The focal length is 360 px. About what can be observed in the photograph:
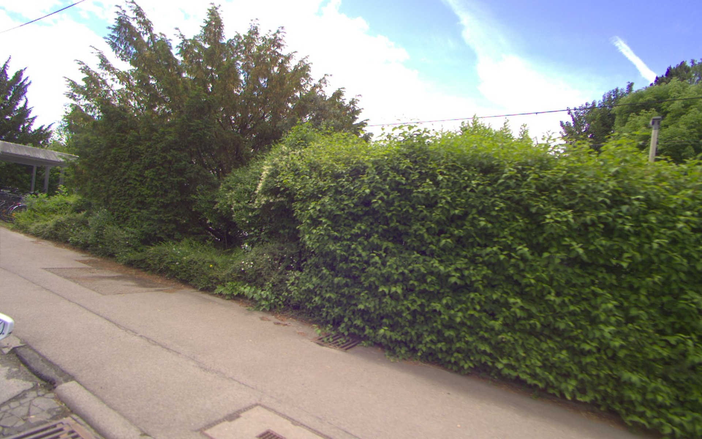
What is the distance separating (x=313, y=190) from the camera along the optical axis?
5089mm

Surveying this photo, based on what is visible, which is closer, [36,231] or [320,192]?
[320,192]

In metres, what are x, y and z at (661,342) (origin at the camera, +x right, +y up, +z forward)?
(2.67, -0.94, 3.12)

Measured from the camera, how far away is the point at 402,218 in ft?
14.0

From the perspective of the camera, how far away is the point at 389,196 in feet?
14.1

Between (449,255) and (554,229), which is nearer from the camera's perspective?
(554,229)

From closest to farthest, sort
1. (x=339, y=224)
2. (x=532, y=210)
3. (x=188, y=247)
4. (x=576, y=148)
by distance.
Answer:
(x=532, y=210)
(x=576, y=148)
(x=339, y=224)
(x=188, y=247)

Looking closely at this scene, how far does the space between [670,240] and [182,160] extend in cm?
755

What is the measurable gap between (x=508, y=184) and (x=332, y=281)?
8.13 ft

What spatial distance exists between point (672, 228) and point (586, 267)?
0.73 m

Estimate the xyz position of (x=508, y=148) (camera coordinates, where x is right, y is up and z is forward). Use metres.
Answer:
(1.71, 0.86, 3.98)

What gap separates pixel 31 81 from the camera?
1869 centimetres

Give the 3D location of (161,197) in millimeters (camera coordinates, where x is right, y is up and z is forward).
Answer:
(-3983, 629, 7505)

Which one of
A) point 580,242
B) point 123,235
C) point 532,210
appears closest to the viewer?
point 580,242

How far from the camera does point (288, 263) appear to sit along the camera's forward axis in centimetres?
595

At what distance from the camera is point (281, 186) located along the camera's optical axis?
18.8 feet

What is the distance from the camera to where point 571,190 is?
3559mm

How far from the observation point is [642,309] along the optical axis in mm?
3202

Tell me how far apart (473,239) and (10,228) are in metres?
14.3

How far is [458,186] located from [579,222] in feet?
3.88

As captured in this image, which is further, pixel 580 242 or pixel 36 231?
pixel 36 231

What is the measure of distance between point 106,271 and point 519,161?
7462mm

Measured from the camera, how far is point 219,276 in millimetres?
6312
